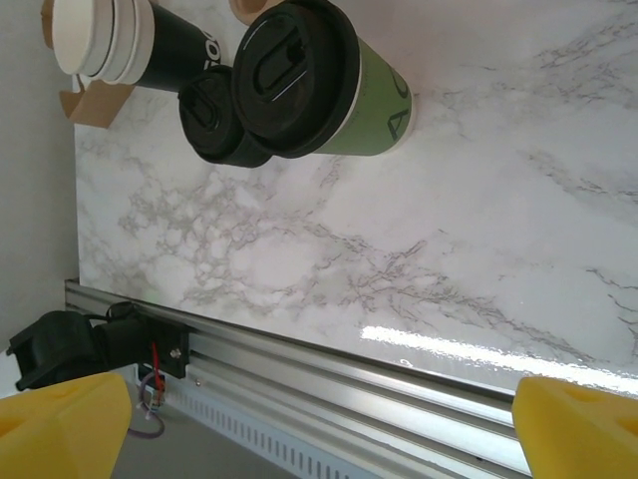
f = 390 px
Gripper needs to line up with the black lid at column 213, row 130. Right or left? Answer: left
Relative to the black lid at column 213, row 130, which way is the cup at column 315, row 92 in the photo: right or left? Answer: right
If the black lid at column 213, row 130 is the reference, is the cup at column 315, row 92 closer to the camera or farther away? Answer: closer
